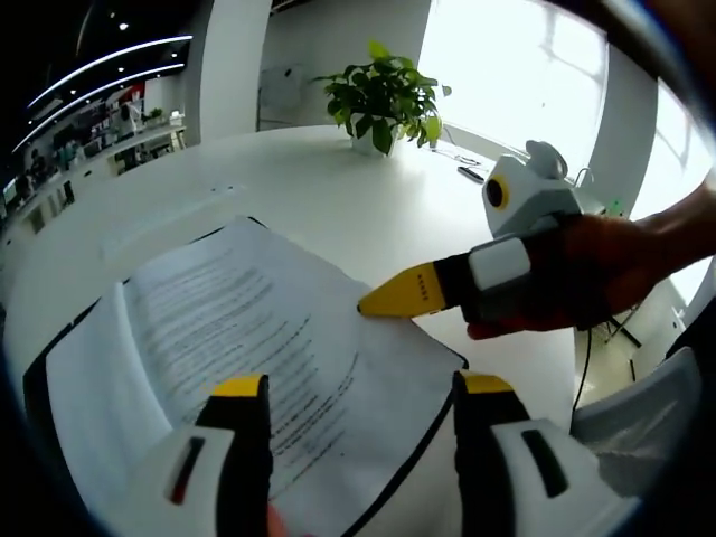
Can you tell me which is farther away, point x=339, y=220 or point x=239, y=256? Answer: Point x=339, y=220
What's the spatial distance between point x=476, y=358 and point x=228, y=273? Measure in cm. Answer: 24.7 centimetres
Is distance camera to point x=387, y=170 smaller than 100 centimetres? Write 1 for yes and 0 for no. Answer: 1
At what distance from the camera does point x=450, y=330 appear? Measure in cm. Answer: 20.7 centimetres
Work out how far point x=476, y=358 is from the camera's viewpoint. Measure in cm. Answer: 18.5 centimetres
